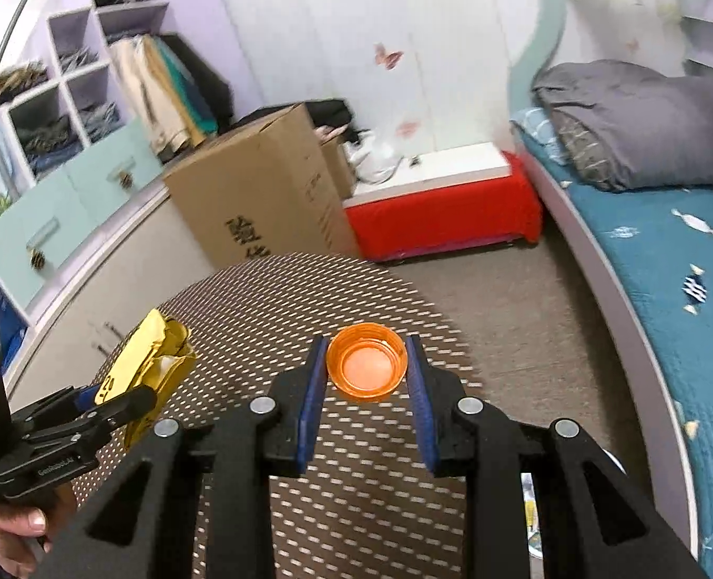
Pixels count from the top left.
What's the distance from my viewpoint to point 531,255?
122.3 cm

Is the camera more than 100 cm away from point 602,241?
no

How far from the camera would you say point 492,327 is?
105.9 cm

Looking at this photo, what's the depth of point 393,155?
129.3 cm

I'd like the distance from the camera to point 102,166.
73.6 cm

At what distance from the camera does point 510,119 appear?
117.9 cm

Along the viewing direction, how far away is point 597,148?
65.4 cm

